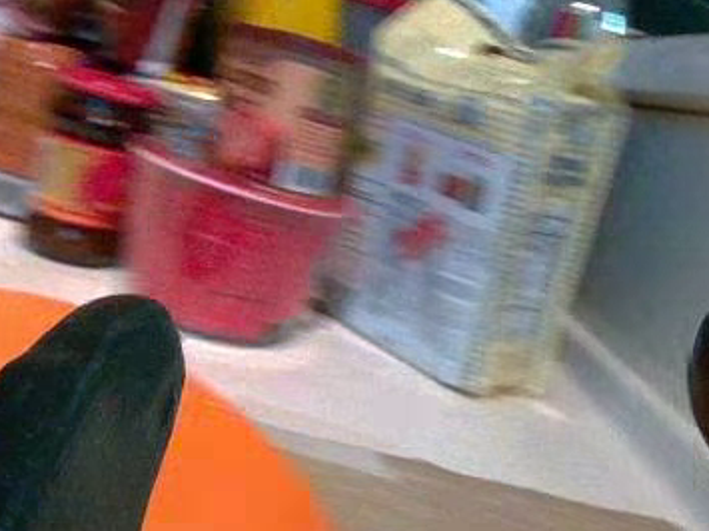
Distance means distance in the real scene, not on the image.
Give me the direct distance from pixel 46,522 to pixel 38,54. Roughly 48.6 centimeters.
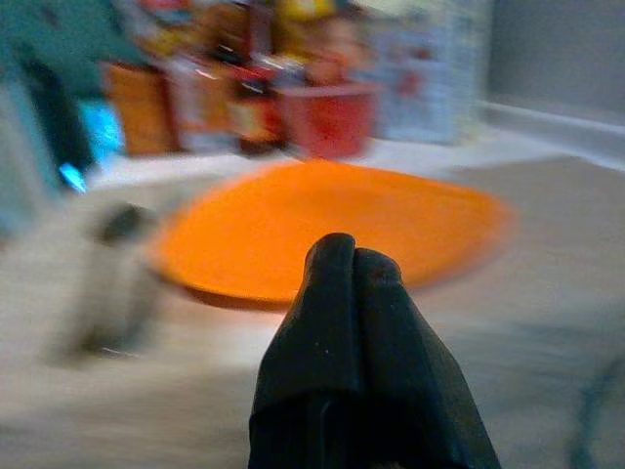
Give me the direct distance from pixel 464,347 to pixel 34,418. Roughly 20.0 centimeters.
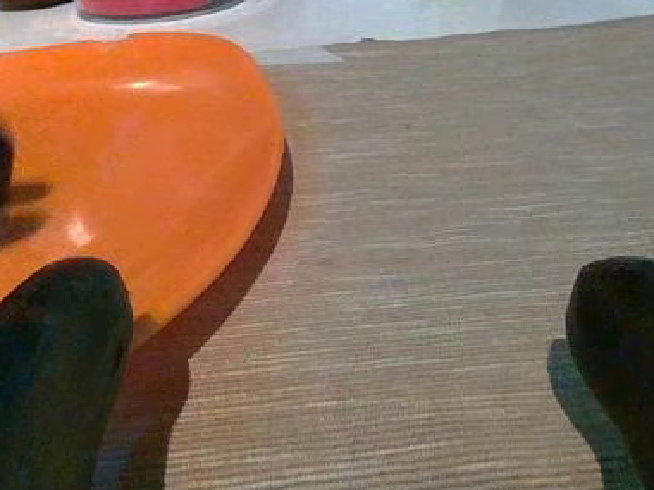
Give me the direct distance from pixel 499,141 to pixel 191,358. Roughly 11.9 centimeters.
